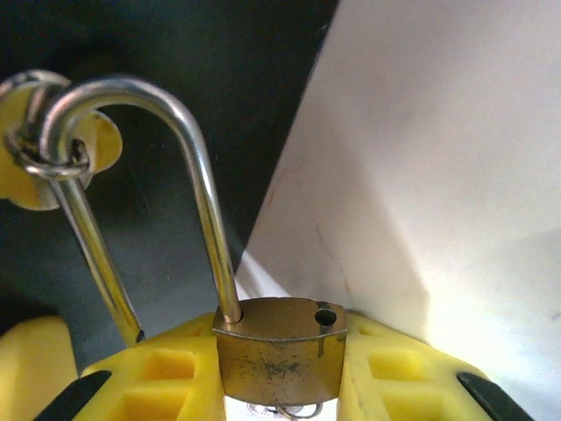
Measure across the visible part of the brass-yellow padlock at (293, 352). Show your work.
True span ~ 2.7 cm
Opposite edges: (218, 352), (344, 352)
Span in the image = 344 - 218 = 126 px
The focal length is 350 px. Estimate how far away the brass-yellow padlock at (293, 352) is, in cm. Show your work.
Distance = focal length * true span / span in the image = 350 * 2.7 / 126 = 7.5 cm
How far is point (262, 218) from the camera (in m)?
0.11
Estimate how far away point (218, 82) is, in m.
0.08
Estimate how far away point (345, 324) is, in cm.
7.8
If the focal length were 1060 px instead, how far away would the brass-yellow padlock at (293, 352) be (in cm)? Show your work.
Distance = focal length * true span / span in the image = 1060 * 2.7 / 126 = 22.7 cm
